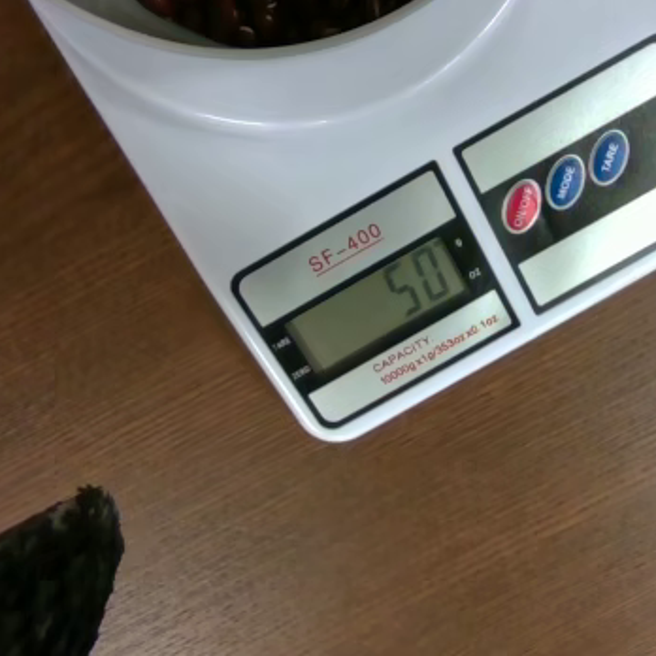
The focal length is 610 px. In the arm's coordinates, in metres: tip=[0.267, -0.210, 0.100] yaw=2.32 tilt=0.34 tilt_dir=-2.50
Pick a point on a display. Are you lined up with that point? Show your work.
Display: at (402, 291)
Spot straight below the gripper: (402, 392)
Offset right in the picture ≈ 0.000 m
Offset up in the picture ≈ 0.032 m
Picture right, in the arm's axes = (cos(yaw), sin(yaw)) = (cos(2.32), sin(2.32)) = (-0.681, 0.732)
Picture up, in the arm's axes = (-sin(yaw), cos(yaw)) = (-0.732, -0.681)
Move = offset right × picture right + offset up × picture up = 0.000 × (-0.681, 0.732) + 0.032 × (-0.732, -0.681) = (-0.023, -0.022) m
New position = tip + move = (0.267, -0.210) + (-0.023, -0.022) = (0.244, -0.232) m
Length of the move = √((-0.023)² + (-0.022)²) = 0.032 m
Lined up (within 0.02 m)? 0.032 ≥ 0.02, so no
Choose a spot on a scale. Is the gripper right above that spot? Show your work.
Scale: at (430, 174)
Spot straight below the gripper: (402, 392)
Offset right in the picture ≈ 0.007 m
Offset up in the picture ≈ 0.065 m
Picture right, in the arm's axes = (cos(yaw), sin(yaw)) = (cos(2.32), sin(2.32)) = (-0.681, 0.732)
Picture up, in the arm's axes = (-sin(yaw), cos(yaw)) = (-0.732, -0.681)
Move = offset right × picture right + offset up × picture up = 0.007 × (-0.681, 0.732) + 0.065 × (-0.732, -0.681) = (-0.052, -0.039) m
New position = tip + move = (0.267, -0.210) + (-0.052, -0.039) = (0.215, -0.249) m
Length of the move = √((-0.052)² + (-0.039)²) = 0.065 m
Lined up (within 0.02 m)? 0.065 ≥ 0.02, so no
